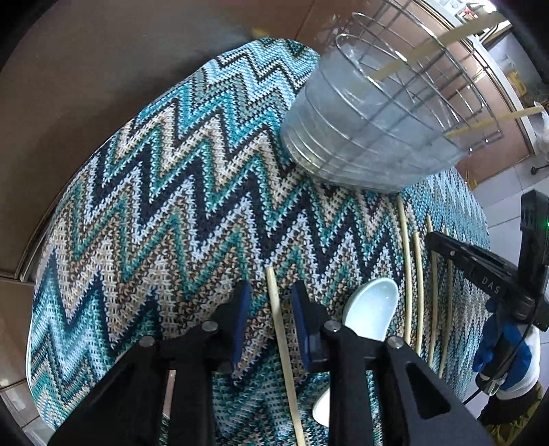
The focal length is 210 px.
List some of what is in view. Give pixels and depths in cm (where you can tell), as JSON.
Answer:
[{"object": "wire utensil basket", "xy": [377, 113]}, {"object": "zigzag-knit cloth", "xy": [164, 192], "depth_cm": 12.1}, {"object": "white spoon", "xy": [372, 309], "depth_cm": 12.7}]

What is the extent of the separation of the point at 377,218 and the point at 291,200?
8.2 centimetres

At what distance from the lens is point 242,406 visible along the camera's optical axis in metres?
0.100

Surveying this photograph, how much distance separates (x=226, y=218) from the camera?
0.423 feet

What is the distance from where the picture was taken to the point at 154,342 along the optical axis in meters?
0.062

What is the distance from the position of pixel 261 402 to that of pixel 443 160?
0.212 metres

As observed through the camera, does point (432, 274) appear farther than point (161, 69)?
Yes

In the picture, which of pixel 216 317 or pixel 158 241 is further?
pixel 158 241

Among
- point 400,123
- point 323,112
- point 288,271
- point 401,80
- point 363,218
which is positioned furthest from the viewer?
point 363,218

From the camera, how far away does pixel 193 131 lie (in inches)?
5.40

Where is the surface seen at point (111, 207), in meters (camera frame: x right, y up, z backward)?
(-0.104, 0.015, -0.107)

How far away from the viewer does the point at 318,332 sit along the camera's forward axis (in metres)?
0.075

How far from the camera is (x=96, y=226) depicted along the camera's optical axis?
0.099 m

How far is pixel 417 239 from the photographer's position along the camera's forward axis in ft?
0.574

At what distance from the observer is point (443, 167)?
12.1cm

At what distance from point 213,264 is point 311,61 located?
27.3 cm

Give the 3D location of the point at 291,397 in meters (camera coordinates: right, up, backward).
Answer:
(0.013, -0.111, -0.108)

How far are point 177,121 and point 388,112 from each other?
0.469ft
